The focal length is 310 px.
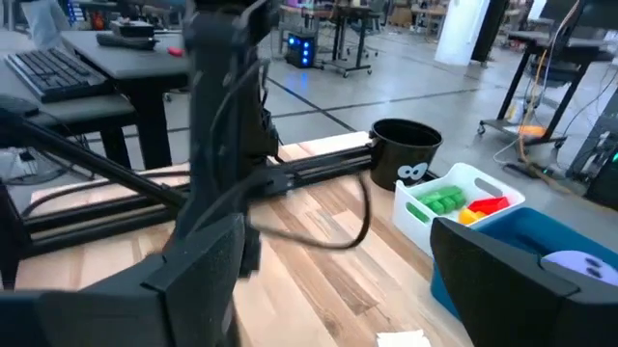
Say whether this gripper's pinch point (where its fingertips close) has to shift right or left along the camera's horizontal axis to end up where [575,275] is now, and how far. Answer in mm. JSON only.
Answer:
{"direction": "right", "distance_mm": 45}

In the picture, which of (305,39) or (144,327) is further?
(305,39)

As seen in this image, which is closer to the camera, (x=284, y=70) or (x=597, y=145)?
(x=597, y=145)

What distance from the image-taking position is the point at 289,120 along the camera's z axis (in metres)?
3.256

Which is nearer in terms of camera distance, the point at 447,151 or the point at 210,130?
the point at 210,130

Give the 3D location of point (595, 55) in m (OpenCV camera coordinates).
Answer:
(2.396, -0.999, 2.607)

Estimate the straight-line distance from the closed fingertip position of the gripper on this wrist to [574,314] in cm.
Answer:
6.5

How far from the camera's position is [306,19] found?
537.3 cm

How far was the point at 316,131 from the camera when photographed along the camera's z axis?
3.107 meters

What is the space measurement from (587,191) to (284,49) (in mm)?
4680

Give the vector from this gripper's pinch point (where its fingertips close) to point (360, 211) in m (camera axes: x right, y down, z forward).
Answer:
(0.087, 0.052, 0.487)

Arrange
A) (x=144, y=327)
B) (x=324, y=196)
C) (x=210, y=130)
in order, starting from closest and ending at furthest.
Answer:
(x=144, y=327)
(x=210, y=130)
(x=324, y=196)

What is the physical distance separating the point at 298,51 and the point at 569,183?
4.019m

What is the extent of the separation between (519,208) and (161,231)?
0.596 metres

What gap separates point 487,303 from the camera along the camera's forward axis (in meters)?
0.078

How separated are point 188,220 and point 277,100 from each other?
3633 millimetres

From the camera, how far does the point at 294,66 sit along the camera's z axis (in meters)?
5.275

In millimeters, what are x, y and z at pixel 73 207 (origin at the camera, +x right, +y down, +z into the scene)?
(-378, 53, 500)

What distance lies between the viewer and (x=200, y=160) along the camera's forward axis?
0.264 m

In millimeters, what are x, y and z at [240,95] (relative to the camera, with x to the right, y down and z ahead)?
(-56, -65, 258)

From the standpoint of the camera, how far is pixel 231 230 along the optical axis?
0.092 meters

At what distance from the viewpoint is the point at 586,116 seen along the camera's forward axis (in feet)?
10.313

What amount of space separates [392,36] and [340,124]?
13.701ft

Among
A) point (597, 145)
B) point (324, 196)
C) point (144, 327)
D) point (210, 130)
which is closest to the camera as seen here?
point (144, 327)

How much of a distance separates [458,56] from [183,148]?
17.133ft

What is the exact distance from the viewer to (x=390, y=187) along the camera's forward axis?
26.02 inches

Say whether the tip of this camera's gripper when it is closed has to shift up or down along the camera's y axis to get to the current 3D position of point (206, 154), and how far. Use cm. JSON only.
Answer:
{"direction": "up", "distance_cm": 3.5}
